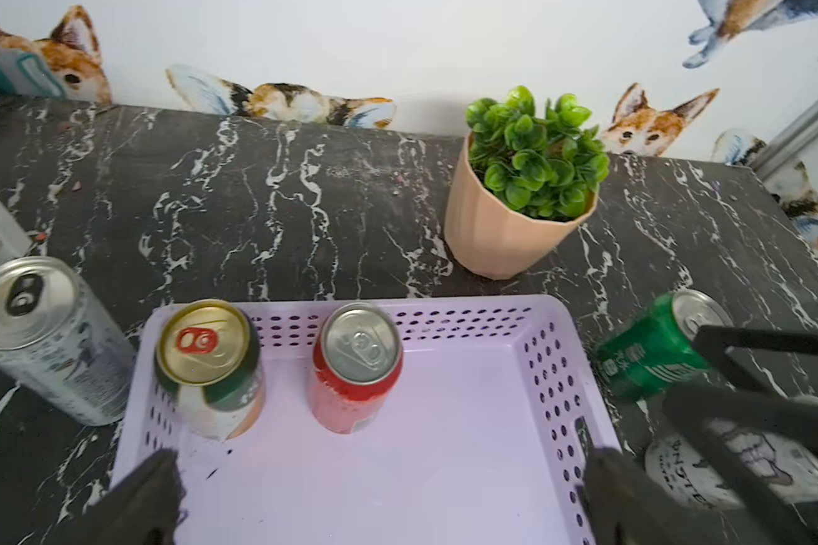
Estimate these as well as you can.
Determine whether the gold-topped can located at (208, 353) is within 20 in of the end-effector fingertips.
Yes.
Align with the silver can located at (37, 324): left or right?
left
From the tips of the fingers, how far forward along the approach axis is the silver can located at (37, 324), in inches? Number only.
4.7
